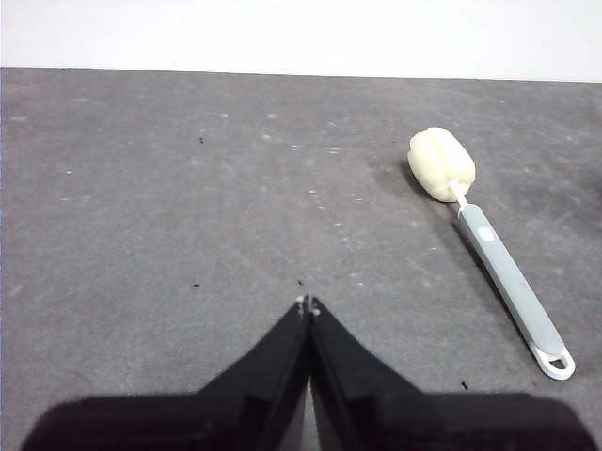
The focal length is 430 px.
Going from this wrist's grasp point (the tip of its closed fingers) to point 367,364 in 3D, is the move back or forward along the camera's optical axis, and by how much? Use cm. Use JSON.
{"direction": "back", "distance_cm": 4.3}

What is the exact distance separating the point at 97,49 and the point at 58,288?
1.756 ft

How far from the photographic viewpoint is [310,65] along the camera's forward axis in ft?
2.476

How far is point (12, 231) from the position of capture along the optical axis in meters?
0.335

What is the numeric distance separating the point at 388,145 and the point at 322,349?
1.542ft

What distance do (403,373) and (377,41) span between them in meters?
0.651

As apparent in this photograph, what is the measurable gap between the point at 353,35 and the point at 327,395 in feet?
2.454

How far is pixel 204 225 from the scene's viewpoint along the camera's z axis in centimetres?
36.2

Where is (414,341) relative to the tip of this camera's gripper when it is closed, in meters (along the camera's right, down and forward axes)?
(0.068, 0.047, 0.141)

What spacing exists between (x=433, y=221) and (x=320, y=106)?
308mm

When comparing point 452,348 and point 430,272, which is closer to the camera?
point 452,348

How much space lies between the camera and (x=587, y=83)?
86.9cm

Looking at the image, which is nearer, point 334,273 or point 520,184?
point 334,273

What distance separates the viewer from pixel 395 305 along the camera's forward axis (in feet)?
0.983

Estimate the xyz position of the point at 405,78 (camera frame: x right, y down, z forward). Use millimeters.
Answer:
(179, -272, 788)

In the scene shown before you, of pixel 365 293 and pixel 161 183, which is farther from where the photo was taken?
pixel 161 183

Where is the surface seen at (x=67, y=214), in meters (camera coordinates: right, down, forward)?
(-0.201, -0.010, 0.358)

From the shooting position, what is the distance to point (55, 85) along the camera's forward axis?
61.3 cm

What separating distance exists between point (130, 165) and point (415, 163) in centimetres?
29.0

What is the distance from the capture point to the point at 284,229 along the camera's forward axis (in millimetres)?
365

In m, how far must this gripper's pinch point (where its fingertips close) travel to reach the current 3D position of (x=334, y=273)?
0.191

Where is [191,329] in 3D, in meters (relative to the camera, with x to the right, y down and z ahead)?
(-0.073, 0.065, 0.268)

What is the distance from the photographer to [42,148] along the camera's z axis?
450 mm

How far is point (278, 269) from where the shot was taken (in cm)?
32.2

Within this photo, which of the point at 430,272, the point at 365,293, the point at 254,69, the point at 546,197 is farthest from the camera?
the point at 254,69

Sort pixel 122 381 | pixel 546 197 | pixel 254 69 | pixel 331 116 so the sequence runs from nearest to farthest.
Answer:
pixel 122 381
pixel 546 197
pixel 331 116
pixel 254 69

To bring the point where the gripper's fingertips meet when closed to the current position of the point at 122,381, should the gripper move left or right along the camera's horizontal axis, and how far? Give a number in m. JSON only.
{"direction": "left", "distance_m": 0.101}
